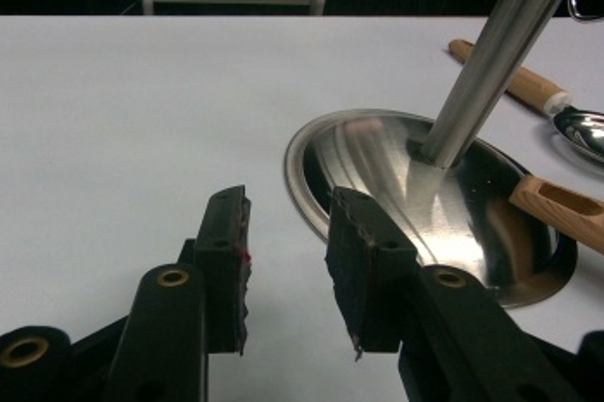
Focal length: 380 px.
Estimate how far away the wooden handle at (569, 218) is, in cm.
16.7
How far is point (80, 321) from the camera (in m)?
0.13
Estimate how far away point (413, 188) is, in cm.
19.2
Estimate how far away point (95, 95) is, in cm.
22.8
